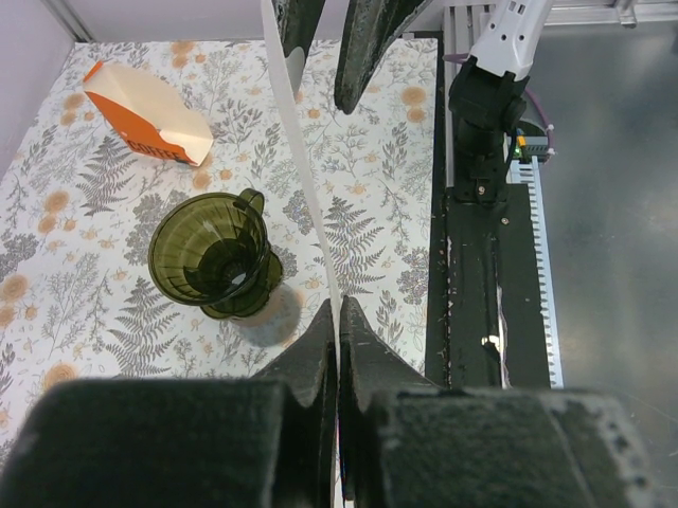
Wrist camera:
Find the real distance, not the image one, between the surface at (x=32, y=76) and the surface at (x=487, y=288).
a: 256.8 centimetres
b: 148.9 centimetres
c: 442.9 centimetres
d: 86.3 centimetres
d: 86.3 centimetres
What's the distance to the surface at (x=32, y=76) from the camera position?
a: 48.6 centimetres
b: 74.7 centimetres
b: 74.7 centimetres
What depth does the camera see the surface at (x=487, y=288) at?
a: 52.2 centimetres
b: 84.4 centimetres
a: 52.2 centimetres
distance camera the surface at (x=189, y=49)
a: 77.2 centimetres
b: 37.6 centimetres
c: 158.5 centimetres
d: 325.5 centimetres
a: 77.2 centimetres
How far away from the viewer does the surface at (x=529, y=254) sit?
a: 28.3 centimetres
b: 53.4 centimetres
b: 53.4 centimetres
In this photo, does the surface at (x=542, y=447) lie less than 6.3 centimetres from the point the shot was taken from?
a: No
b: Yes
b: Yes
